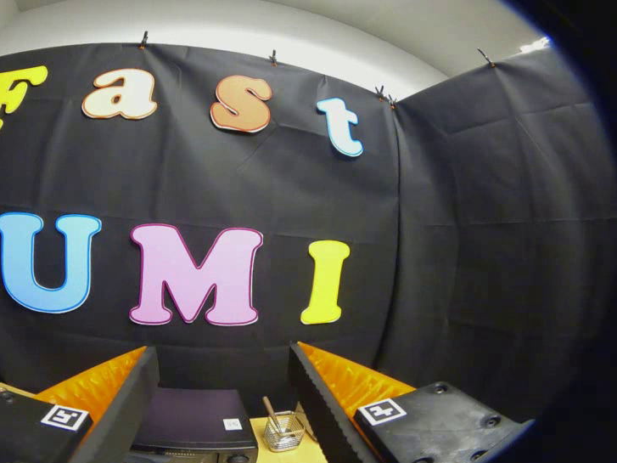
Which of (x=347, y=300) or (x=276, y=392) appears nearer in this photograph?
(x=276, y=392)

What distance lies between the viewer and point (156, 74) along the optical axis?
668 millimetres

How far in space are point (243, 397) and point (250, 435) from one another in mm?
392

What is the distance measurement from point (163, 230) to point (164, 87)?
1.749ft

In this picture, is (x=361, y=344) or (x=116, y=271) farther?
(x=361, y=344)

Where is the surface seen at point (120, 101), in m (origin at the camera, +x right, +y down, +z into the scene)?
(-0.524, -0.464, 0.604)

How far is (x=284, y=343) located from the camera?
771 millimetres

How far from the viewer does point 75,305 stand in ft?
1.619

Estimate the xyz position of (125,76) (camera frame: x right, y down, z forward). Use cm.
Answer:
(-53.1, -59.2, 61.3)

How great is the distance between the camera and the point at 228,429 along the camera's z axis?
35.2cm

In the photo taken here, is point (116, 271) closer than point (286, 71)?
Yes

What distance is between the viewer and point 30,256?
437 mm

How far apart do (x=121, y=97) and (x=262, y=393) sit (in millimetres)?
1142

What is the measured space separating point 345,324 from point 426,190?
2.094 ft

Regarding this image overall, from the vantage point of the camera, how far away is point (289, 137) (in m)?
0.865

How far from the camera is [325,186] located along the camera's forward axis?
903 mm

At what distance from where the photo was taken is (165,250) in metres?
0.632

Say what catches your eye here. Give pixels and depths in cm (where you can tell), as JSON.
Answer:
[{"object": "oven", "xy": [193, 438], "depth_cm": 30.1}, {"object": "wire basket", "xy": [285, 431]}]
